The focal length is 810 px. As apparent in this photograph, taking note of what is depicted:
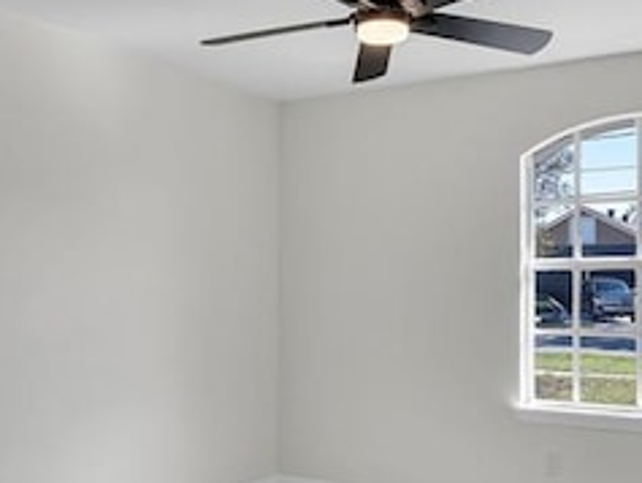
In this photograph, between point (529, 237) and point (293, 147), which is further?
point (293, 147)

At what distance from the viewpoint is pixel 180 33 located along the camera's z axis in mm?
3954

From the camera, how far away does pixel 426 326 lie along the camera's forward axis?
15.5 feet

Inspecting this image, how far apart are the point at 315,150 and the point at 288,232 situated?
1.82 feet

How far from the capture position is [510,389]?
4444 millimetres

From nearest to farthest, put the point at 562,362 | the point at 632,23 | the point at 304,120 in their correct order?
the point at 632,23 < the point at 562,362 < the point at 304,120

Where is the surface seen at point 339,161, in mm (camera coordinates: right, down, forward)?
(133, -489, 5102)

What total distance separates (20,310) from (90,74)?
47.4 inches

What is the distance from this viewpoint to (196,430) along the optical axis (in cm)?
466

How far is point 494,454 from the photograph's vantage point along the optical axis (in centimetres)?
445

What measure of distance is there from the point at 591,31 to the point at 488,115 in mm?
900

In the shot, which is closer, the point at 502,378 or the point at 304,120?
the point at 502,378

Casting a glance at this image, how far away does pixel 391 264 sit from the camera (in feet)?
16.0

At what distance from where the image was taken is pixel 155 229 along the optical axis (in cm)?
445

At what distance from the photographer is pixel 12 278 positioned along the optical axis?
12.1 feet

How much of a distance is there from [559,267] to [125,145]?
7.86 ft

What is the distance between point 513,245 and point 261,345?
1.73 m

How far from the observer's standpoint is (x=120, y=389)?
420 centimetres

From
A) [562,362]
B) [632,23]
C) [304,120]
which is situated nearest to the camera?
[632,23]

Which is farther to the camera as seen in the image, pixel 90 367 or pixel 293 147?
pixel 293 147

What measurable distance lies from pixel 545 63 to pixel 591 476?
7.21 ft

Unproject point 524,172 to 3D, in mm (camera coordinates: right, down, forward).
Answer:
(1139, -378, 4482)

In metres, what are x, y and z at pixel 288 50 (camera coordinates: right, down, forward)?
(-0.15, -0.95, 4.14)
